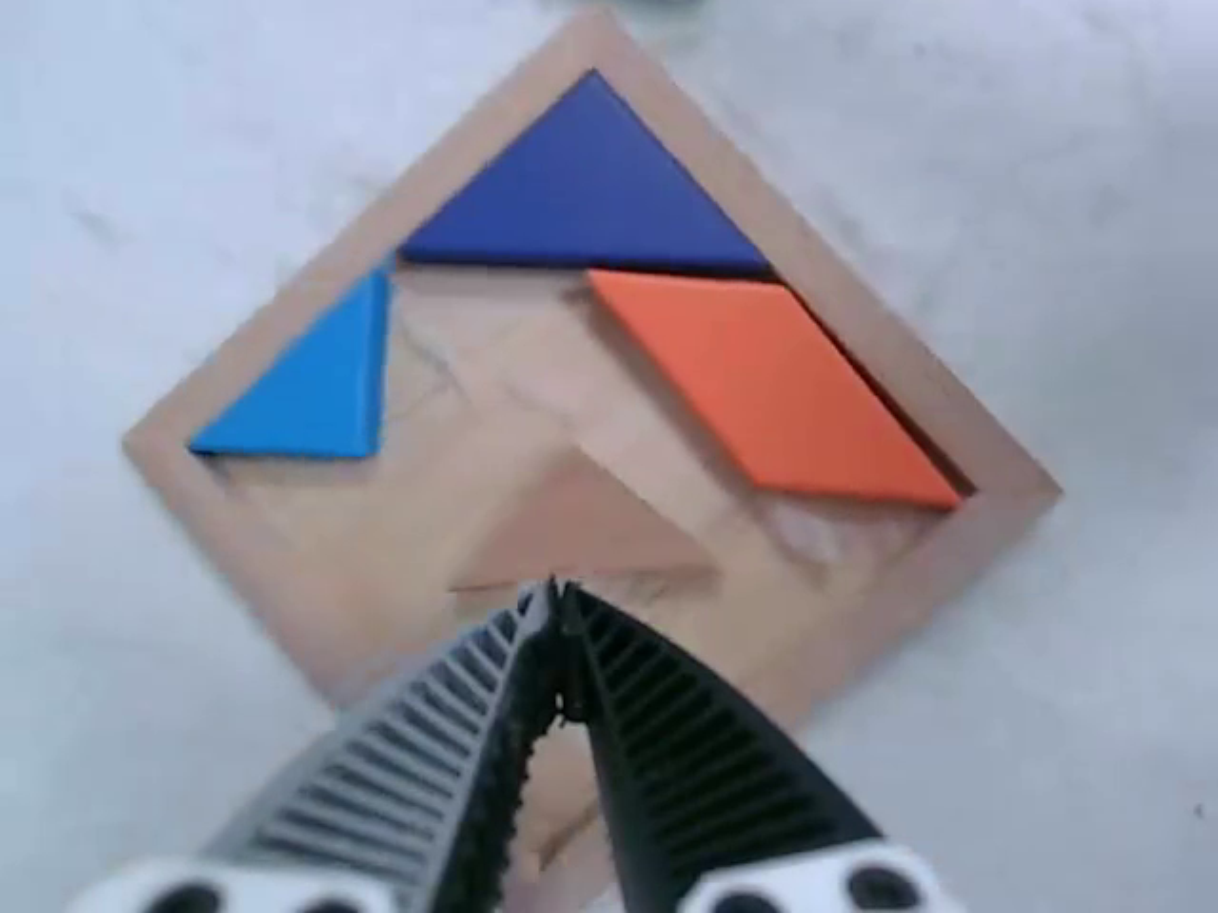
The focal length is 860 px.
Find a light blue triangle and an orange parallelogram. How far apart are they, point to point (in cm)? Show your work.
Light blue triangle: at (314, 390), depth ≈ 15.7 cm
Orange parallelogram: at (769, 379), depth ≈ 14.7 cm
Difference in the image plane ≈ 8.1 cm
Depth difference = 15.7 - 14.7 = 1.0 cm
Distance = √(difference in the image plane² + depth difference²) = √(8.1² + 1.0²) = 8.2 cm
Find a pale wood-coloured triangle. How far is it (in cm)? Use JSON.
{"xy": [581, 529], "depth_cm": 15.8}
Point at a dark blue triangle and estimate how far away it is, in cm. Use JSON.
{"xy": [581, 191], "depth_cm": 15.4}
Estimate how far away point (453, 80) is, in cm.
16.6
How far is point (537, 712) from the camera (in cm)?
11.3
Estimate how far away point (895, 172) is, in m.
0.155
